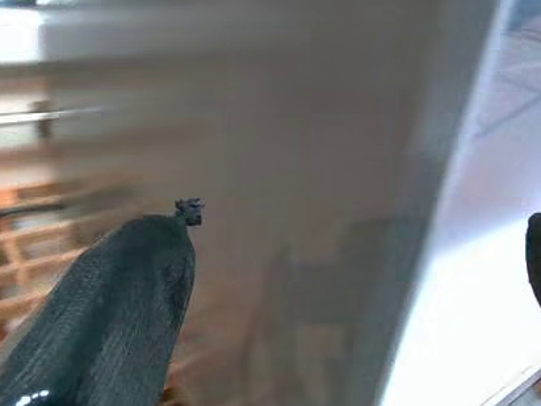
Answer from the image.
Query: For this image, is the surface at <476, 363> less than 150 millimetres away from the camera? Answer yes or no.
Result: no
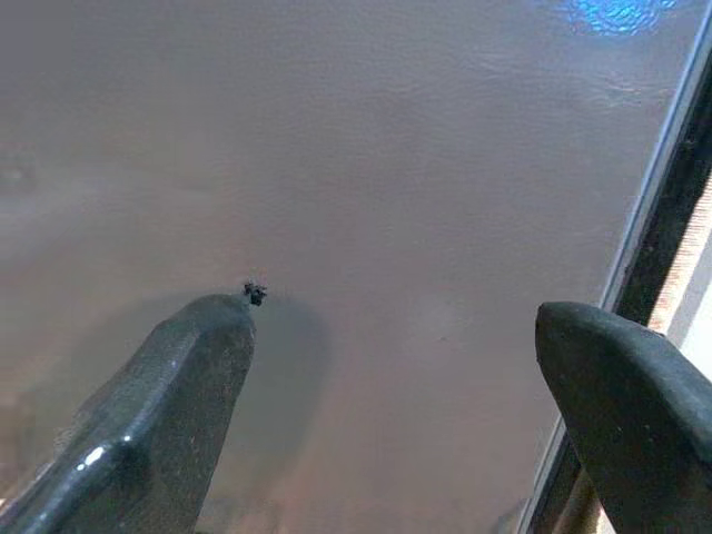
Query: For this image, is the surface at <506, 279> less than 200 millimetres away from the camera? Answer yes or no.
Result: no
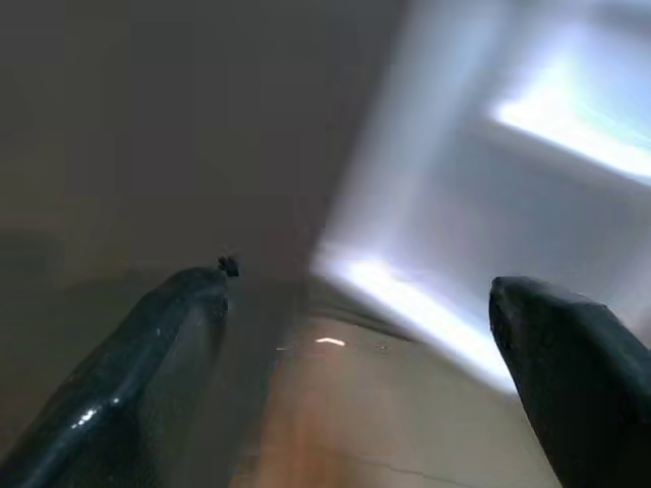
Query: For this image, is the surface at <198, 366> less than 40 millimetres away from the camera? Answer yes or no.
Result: no
